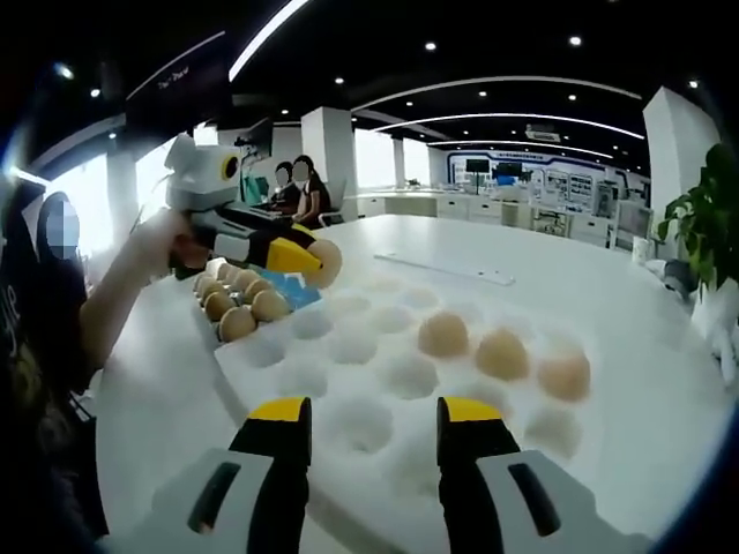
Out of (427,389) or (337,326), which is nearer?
(427,389)

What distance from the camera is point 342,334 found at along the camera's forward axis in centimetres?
20.5

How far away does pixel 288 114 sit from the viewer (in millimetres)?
3654

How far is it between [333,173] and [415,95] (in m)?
2.189

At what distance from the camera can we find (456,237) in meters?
0.663

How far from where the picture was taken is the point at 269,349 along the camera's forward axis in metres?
0.187

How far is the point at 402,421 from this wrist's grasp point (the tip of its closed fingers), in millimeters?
23

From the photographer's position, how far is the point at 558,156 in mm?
4516

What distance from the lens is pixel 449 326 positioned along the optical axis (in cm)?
17.3

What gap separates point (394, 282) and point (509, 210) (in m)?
2.700

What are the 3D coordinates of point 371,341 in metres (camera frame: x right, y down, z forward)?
(-0.002, 0.046, 0.194)

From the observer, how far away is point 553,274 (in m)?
0.375

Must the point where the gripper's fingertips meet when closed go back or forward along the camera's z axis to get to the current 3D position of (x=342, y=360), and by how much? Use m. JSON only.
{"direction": "forward", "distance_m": 0.046}

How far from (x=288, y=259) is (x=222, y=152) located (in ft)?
0.414

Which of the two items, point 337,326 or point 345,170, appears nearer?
point 337,326

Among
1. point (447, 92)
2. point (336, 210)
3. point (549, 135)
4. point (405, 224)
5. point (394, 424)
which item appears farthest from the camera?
point (549, 135)

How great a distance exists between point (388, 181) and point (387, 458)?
6.067 m

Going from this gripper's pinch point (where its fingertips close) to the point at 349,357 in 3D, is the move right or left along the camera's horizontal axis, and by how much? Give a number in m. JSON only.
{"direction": "left", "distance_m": 0.030}

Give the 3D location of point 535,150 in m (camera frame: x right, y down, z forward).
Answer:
(4.444, -3.701, 4.845)

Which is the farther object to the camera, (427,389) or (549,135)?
(549,135)

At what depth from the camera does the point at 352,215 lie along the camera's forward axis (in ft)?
12.651

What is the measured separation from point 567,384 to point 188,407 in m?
0.294

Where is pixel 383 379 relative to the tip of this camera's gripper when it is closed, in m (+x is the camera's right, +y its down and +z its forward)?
(-0.004, 0.008, 0.027)

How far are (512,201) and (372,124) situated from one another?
430.5 cm

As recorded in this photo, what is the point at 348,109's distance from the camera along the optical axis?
3.782m

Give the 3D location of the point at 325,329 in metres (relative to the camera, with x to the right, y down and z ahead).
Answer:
(-0.043, 0.040, 0.212)

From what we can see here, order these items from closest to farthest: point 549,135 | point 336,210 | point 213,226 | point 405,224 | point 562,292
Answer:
point 213,226, point 562,292, point 405,224, point 336,210, point 549,135
